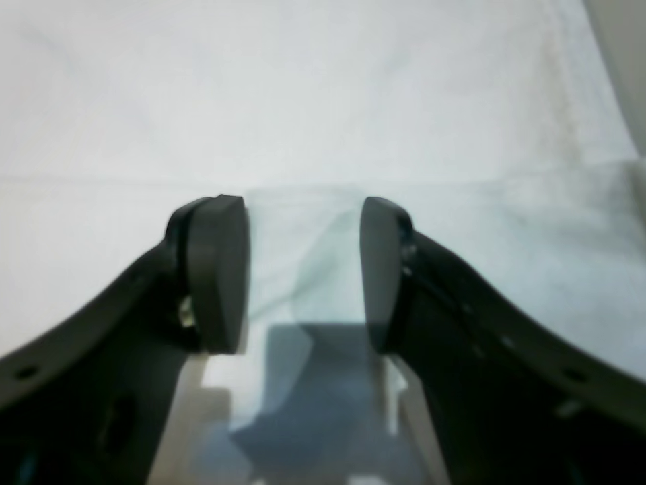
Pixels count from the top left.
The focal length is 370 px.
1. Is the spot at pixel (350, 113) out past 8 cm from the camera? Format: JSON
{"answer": true}
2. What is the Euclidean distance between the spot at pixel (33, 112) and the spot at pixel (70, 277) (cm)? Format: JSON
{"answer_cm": 6.8}
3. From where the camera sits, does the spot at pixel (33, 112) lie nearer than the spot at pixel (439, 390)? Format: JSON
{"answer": false}
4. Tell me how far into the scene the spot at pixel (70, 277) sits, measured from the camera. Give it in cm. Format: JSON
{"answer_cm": 11.7}
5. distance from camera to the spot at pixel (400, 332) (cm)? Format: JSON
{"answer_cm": 9.0}
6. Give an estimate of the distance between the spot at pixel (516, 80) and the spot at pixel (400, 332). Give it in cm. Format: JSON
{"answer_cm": 11.9}
